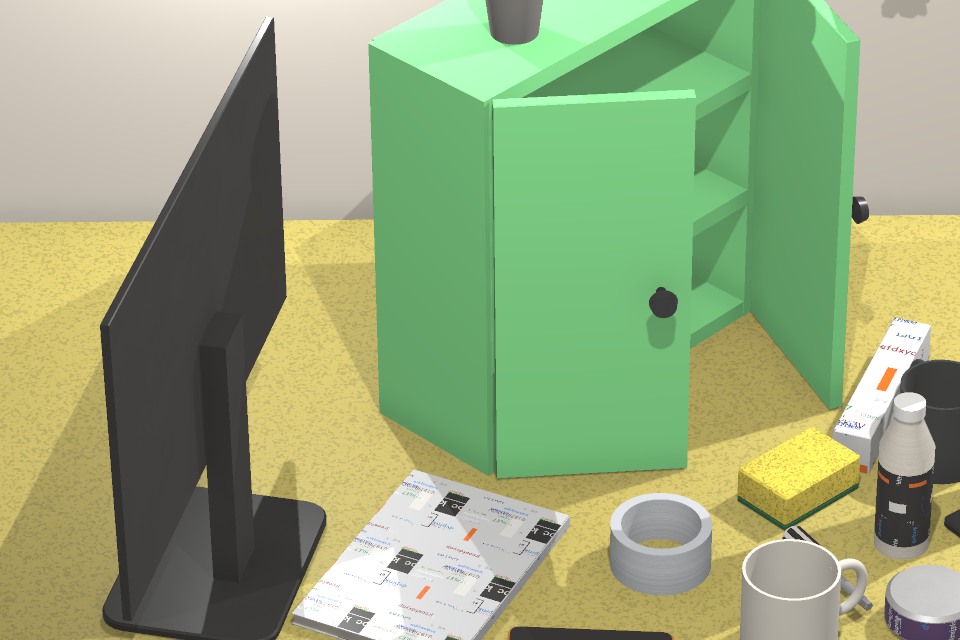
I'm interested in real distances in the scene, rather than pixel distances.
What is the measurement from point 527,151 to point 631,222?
0.423ft

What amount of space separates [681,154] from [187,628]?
635 mm

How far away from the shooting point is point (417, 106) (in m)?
3.801

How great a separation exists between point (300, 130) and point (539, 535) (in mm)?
626

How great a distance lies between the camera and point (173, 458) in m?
3.641

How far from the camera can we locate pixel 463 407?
3.953 meters

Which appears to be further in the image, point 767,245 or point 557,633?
point 767,245

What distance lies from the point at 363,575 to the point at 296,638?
0.322 feet

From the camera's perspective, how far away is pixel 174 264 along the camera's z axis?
3.565 meters

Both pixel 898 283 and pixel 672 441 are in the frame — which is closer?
pixel 672 441

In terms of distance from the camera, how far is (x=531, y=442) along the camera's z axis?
3.943m

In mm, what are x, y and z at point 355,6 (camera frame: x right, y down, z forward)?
(-128, -324, 4196)

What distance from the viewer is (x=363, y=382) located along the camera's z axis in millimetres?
4103

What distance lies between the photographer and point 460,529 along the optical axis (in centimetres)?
388.2

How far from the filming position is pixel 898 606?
3746mm

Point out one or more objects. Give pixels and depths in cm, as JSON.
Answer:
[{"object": "monitor", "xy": [196, 392], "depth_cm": 369.1}, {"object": "box", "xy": [881, 390], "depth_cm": 400.9}]

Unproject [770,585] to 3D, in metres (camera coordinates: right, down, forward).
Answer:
(0.269, 0.246, 3.766)

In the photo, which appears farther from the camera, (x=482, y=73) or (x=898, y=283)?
(x=898, y=283)
